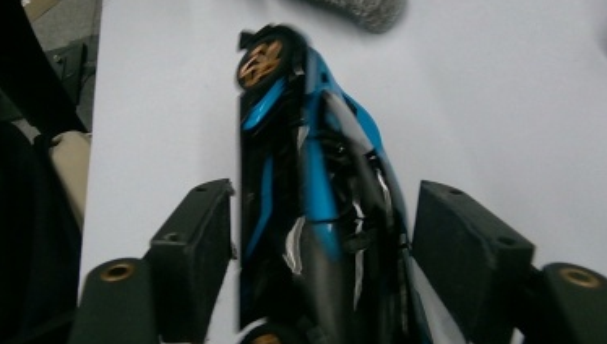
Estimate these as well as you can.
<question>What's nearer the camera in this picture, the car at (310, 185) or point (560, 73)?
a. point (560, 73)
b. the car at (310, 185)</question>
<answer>b</answer>
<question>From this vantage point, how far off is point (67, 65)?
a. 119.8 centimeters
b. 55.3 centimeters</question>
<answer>a</answer>
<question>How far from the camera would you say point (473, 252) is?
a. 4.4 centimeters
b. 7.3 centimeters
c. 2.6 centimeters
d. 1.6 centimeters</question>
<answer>b</answer>
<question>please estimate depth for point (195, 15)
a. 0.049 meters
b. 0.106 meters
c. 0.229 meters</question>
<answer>c</answer>
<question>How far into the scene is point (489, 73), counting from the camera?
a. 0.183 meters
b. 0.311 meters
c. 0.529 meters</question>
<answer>a</answer>
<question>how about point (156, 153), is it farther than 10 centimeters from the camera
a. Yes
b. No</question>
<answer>a</answer>
